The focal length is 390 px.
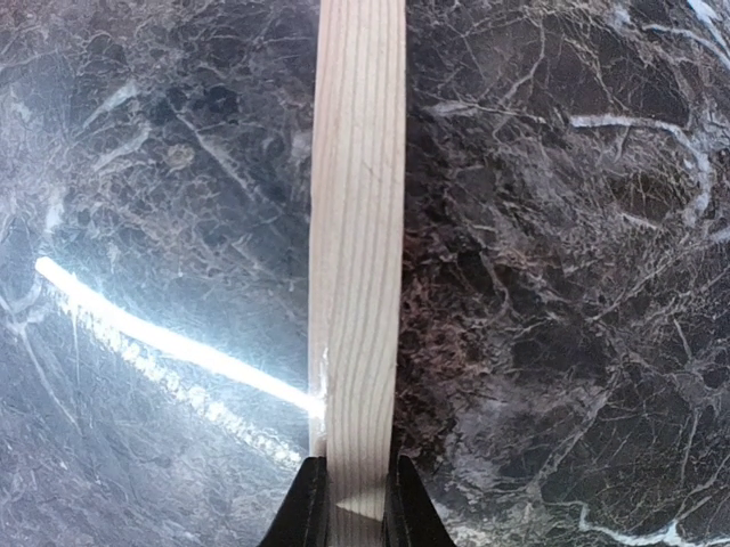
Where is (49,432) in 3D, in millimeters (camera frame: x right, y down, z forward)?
(-121, 63, 114)

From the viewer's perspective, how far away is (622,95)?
8.5cm

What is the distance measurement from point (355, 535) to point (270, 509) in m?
0.04

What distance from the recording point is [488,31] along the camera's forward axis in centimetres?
8.7

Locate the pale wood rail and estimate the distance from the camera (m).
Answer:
[356,228], 0.076 m

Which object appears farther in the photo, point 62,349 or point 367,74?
point 62,349

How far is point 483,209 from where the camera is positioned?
9.3 centimetres

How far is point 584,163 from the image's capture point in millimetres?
89

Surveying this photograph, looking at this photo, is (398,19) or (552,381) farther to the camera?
(552,381)

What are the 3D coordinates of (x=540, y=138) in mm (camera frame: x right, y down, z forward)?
(48, -35, 89)

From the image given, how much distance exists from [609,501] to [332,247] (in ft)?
0.42

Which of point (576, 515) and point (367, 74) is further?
point (576, 515)

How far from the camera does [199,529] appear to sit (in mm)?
113

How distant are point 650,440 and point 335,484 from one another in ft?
0.35

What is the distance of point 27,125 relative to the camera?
99 millimetres

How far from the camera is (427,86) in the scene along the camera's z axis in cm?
9.0

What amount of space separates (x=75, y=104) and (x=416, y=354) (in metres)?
0.13

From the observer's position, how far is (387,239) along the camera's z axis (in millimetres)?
76
